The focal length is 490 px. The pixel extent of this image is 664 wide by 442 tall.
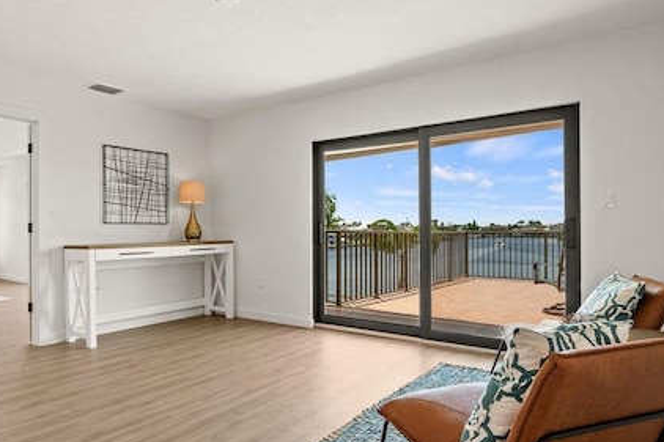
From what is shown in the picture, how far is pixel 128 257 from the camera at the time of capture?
4.56 metres

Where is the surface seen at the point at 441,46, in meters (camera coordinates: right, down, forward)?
(0.82, -1.34, 3.98)

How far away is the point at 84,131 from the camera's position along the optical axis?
4730 millimetres

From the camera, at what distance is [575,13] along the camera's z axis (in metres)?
3.51

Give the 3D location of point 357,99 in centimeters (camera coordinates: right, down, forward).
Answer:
(23, -121, 504)

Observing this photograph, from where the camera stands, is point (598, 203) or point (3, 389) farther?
point (598, 203)

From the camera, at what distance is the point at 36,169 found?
14.2ft

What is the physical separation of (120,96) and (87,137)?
0.59 m

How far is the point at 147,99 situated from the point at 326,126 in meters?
1.97

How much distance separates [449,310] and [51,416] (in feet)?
13.3

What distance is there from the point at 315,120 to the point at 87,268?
2.75m

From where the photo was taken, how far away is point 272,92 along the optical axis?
199 inches

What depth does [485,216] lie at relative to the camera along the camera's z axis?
193 inches

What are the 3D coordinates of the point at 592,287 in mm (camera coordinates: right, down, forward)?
(1865, 487, 3873)

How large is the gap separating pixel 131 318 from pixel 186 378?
2.00 meters

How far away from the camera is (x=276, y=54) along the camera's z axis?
399 centimetres

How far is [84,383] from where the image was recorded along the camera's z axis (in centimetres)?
322

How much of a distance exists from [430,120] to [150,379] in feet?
10.6

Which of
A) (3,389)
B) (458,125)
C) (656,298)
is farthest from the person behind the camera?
(458,125)

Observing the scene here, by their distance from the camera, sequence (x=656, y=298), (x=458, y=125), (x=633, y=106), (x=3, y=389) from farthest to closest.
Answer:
(x=458, y=125) → (x=633, y=106) → (x=3, y=389) → (x=656, y=298)

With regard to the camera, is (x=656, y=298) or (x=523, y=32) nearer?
(x=656, y=298)

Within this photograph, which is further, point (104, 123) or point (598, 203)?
point (104, 123)

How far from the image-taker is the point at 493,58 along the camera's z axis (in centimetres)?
432
